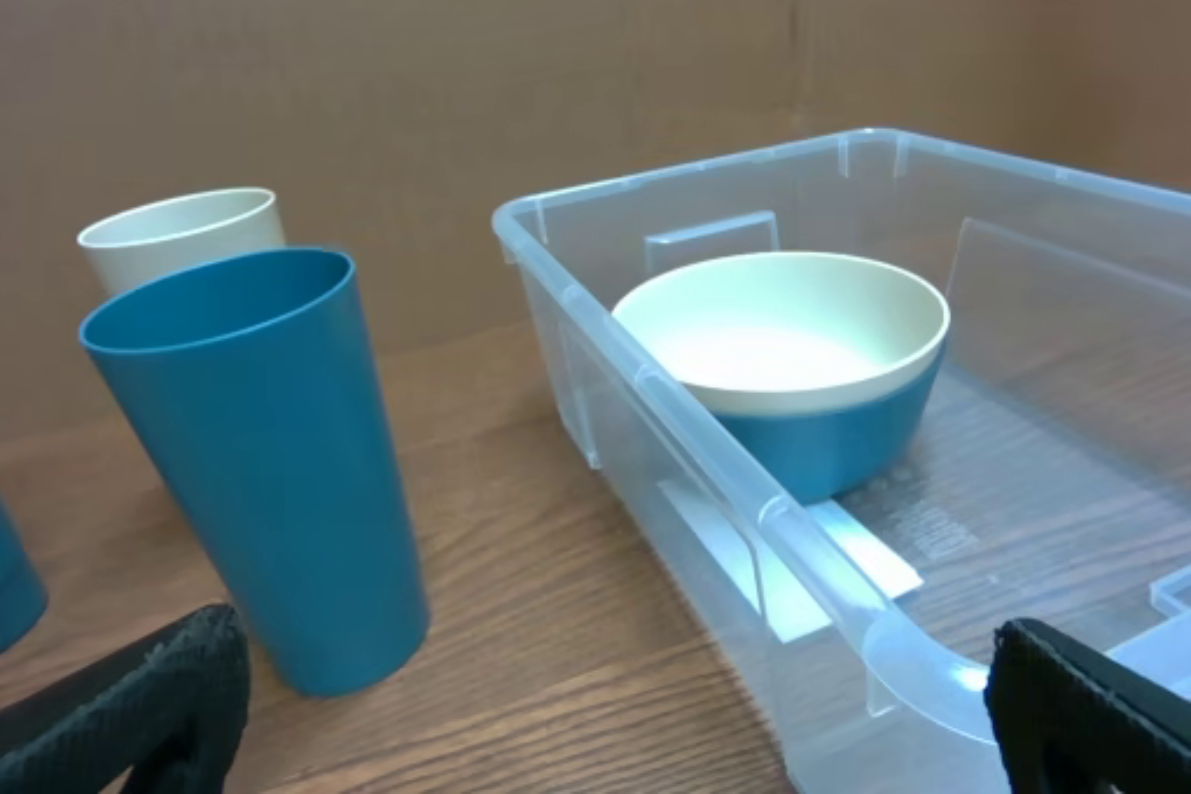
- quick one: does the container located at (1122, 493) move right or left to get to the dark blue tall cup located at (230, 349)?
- left
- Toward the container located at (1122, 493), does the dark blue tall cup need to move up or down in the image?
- down
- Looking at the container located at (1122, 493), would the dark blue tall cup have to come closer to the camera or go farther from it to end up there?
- farther
